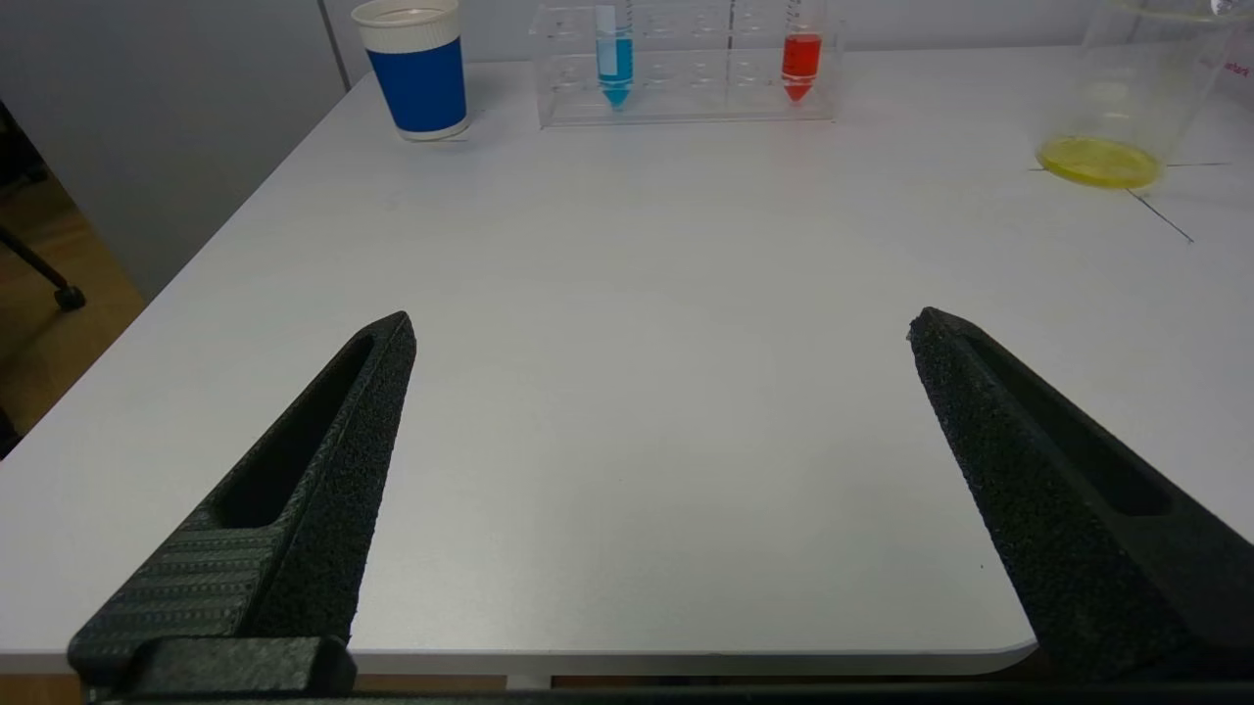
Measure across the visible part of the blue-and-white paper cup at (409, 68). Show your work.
Actual size ≈ 6.4 cm
Edges: (376, 72), (462, 64)
Size in the image = √((462 − 376)² + (72 − 64)²) = 86 px
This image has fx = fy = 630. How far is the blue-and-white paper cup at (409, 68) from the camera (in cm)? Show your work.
Distance from the camera = focal length × actual size ÷ size in the image = 630 × 6.4 ÷ 86 = 46.9 cm
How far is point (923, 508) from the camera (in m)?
0.243
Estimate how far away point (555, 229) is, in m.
0.404
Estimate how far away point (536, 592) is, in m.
0.226
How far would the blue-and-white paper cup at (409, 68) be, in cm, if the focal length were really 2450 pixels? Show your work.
Distance from the camera = focal length × actual size ÷ size in the image = 2450 × 6.4 ÷ 86 = 182.3 cm
